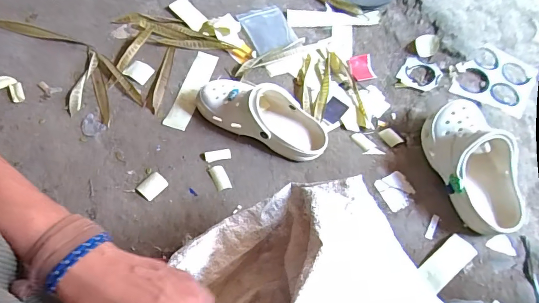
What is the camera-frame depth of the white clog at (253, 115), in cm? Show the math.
Opposite edges: (202, 87), (327, 145)
Physical size across the line of sight ≈ 24.4 cm
Size in the image = √((327 − 202)² + (145 − 87)²) = 138 px
Focal length ≈ 380 px
Distance = focal length × physical size ÷ size in the image = 380 × 24.4 ÷ 138 = 67.2 cm
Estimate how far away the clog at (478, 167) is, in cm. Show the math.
Opposite edges: (445, 103), (516, 231)
Physical size across the line of sight ≈ 23.6 cm
Size in the image = √((516 − 445)² + (231 − 103)²) = 146 px
Distance = focal length × physical size ÷ size in the image = 380 × 23.6 ÷ 146 = 61.4 cm
